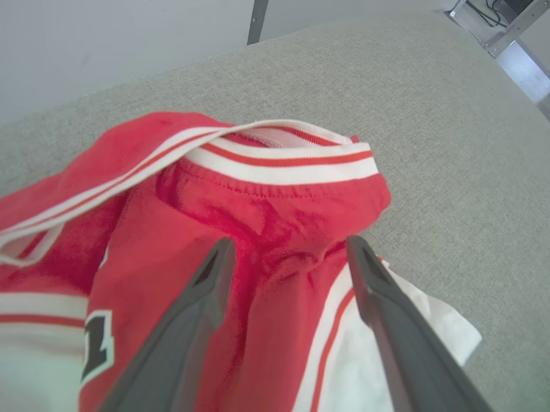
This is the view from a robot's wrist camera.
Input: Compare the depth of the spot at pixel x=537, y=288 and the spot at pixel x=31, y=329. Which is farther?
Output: the spot at pixel x=537, y=288
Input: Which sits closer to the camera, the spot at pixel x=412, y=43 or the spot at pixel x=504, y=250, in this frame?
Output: Going with the spot at pixel x=504, y=250.
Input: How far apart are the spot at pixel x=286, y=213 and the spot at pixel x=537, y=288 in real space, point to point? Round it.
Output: Around 26 cm, point to point.
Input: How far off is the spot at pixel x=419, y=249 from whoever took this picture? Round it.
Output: Maybe 19 cm.
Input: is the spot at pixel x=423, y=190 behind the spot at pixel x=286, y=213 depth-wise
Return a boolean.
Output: true
